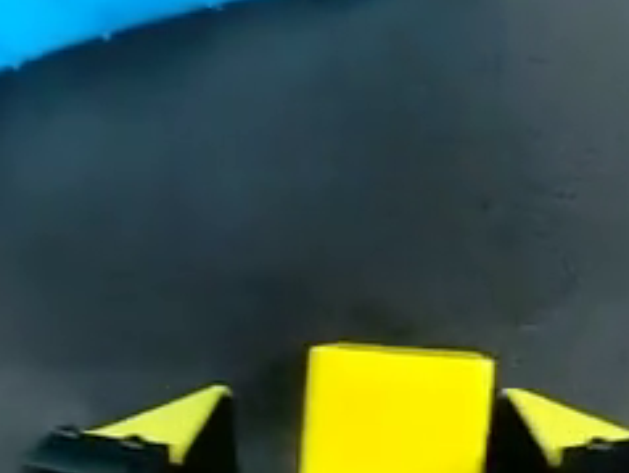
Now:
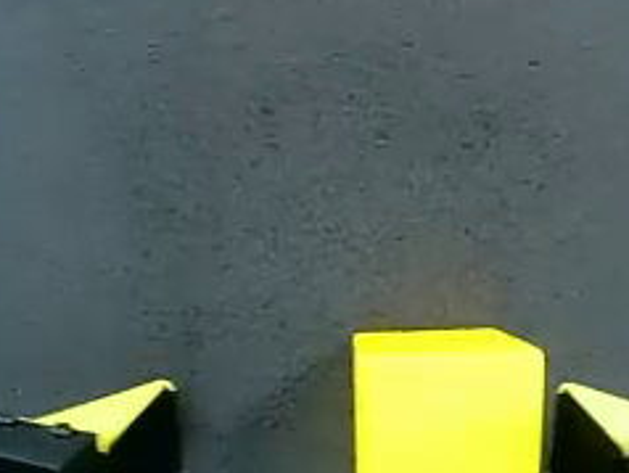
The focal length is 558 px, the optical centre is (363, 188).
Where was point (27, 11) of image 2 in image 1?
out of view
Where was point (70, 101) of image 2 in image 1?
out of view
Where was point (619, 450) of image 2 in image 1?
on the gripper
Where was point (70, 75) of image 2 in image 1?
out of view
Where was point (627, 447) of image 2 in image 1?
on the gripper
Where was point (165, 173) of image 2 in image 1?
out of view
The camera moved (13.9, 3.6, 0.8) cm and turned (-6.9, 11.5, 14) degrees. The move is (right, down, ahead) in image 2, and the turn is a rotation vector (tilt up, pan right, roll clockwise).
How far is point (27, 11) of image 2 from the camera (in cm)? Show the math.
In image 1: out of view, so can't triangulate
Estimated depth ≈ 11.8 cm
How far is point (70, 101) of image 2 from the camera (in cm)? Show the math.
In image 1: out of view, so can't triangulate
Estimated depth ≈ 11.5 cm
